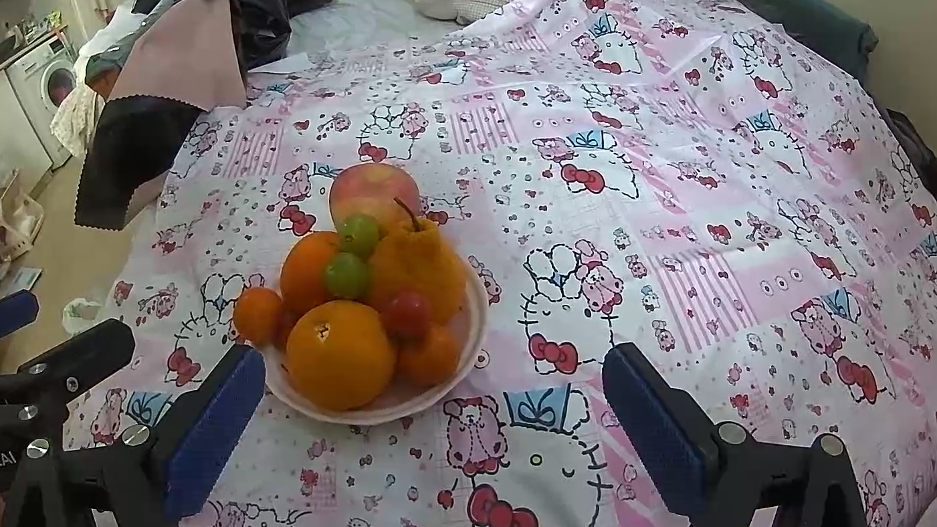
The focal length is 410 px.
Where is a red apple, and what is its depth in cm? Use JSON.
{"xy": [369, 188], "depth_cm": 34.0}
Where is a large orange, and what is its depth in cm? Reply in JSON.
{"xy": [340, 351], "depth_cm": 25.1}
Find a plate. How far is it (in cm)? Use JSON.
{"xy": [399, 402], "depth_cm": 27.7}
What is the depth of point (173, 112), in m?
0.511
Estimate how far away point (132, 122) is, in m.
0.448
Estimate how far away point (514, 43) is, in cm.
79.5
